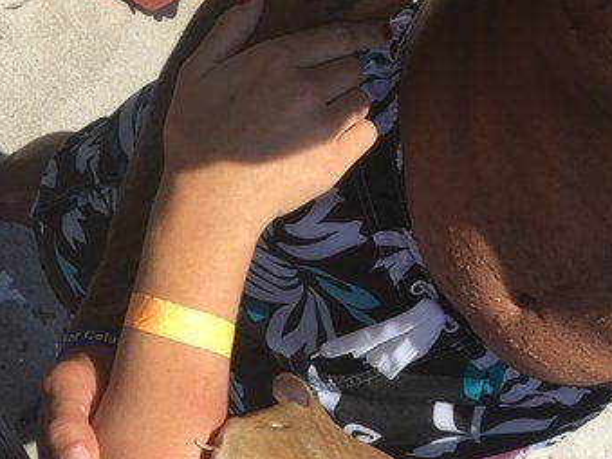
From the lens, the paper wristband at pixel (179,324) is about 674mm away.
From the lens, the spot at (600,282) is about 731mm away.
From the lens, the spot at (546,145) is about 693mm away.
